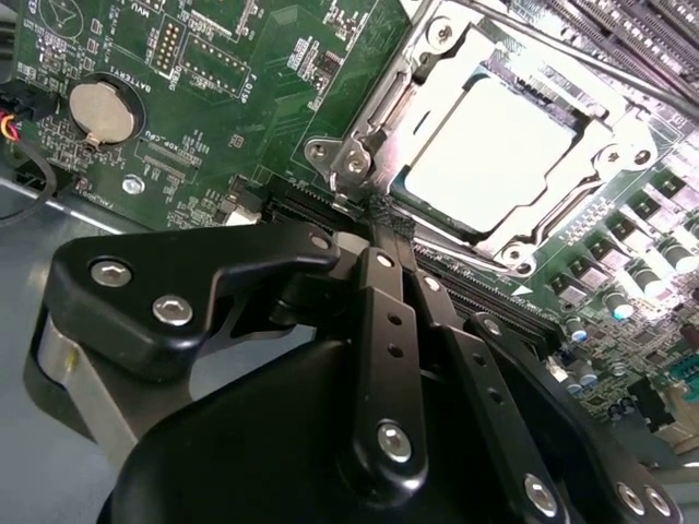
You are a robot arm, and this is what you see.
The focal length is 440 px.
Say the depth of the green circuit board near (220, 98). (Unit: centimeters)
I'd estimate 13.9 cm.
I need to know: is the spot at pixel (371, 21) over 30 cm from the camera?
no
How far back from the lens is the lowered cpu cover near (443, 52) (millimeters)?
Approximately 123 mm.
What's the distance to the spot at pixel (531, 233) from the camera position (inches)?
Depth: 6.3 in.
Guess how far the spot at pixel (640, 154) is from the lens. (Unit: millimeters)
Close to 146 mm.
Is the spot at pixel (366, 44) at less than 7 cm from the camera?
no
